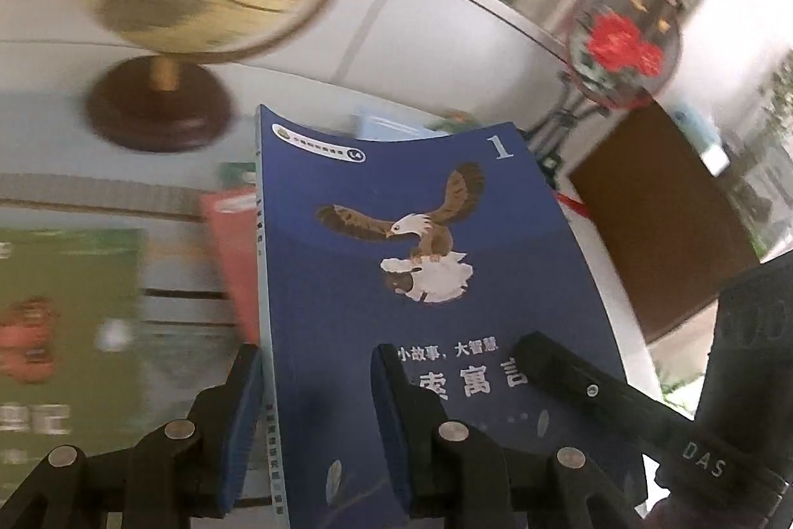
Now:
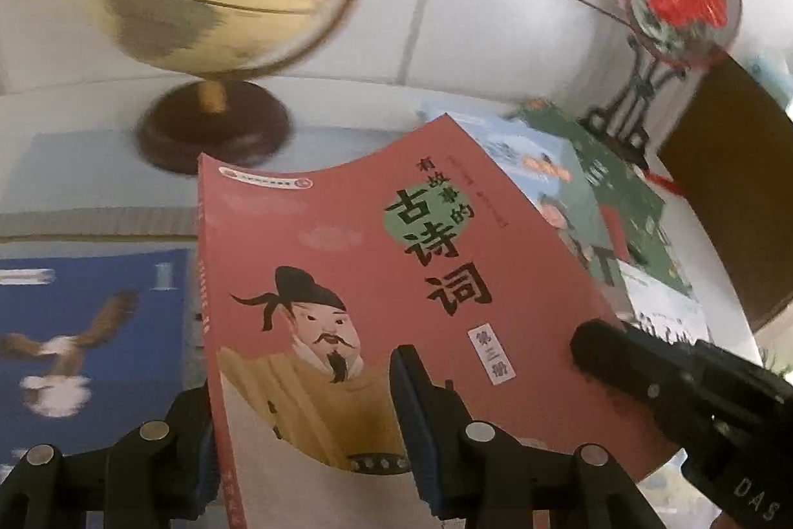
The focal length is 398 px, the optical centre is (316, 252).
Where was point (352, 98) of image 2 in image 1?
[291, 92]
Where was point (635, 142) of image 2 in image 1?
[548, 164]
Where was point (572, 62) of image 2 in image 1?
[502, 85]
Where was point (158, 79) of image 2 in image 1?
[109, 48]
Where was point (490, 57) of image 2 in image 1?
[426, 71]
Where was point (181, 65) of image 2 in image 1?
[151, 42]
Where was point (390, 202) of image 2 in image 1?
hidden
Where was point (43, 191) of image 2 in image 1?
out of view
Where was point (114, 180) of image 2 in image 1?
[59, 147]
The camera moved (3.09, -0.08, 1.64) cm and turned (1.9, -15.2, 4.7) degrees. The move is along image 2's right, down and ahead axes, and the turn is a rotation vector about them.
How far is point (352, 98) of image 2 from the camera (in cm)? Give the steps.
Match in image 1: (291, 92)
Lens distortion: too large to triangulate
Depth ≈ 39.8 cm
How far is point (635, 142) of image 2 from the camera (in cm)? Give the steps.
Match in image 1: (548, 164)
Lens distortion: too large to triangulate
Depth ≈ 41.8 cm
